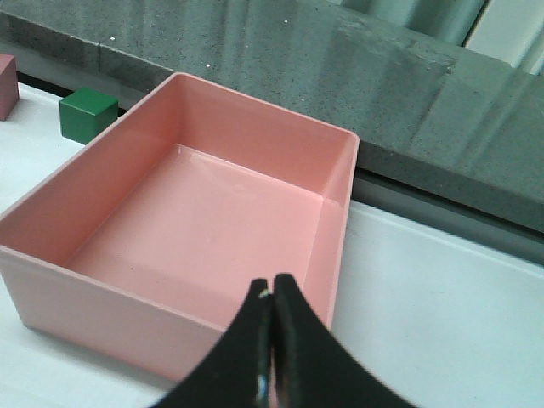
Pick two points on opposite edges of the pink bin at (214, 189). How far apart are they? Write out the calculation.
True size ≈ 23.7 cm
Edge pixels: (46, 179), (336, 282)
Apparent size = sqrt((336 - 46)^2 + (282 - 179)^2) = 308 px
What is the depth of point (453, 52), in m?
0.953
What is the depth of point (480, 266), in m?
0.544
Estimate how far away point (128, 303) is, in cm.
27.3
